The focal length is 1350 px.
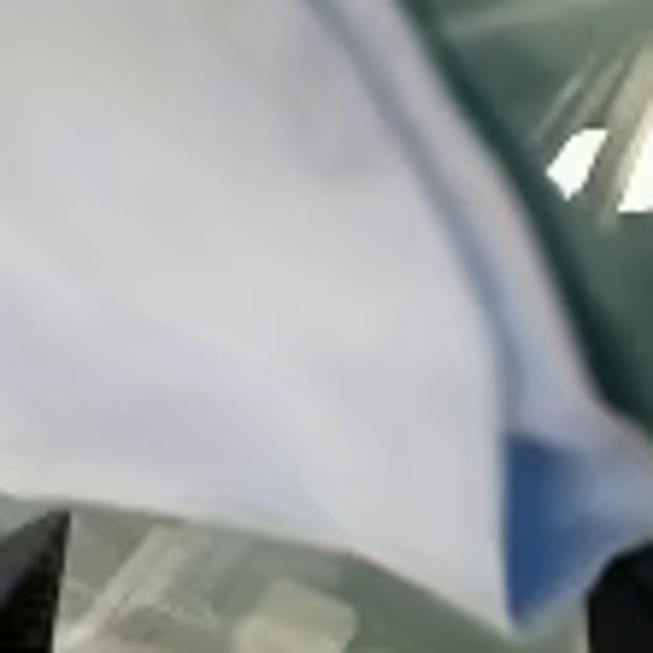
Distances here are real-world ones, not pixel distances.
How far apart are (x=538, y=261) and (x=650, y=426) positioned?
0.030m

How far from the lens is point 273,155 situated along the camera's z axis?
0.166m

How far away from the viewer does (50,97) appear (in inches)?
7.08

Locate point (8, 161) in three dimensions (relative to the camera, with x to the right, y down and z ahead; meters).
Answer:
(-0.047, -0.024, 0.198)

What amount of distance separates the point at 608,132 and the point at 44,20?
7.3 cm

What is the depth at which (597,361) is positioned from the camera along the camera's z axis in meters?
0.171

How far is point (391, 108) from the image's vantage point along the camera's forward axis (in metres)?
0.152

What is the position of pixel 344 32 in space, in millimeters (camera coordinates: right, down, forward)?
(2, -32, 147)

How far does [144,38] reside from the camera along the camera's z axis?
161mm

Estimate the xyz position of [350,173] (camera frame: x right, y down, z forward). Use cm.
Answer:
(0.3, -1.8, 16.1)

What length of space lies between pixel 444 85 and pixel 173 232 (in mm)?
57

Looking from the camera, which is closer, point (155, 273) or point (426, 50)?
point (426, 50)

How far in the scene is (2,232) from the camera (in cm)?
21.4

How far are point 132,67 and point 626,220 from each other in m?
0.063

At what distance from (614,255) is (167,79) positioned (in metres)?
0.058

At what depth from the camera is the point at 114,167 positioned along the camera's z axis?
185mm

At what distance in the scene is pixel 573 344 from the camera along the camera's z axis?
0.551ft

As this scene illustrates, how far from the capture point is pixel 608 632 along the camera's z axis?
184mm

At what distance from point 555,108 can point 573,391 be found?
0.046 m
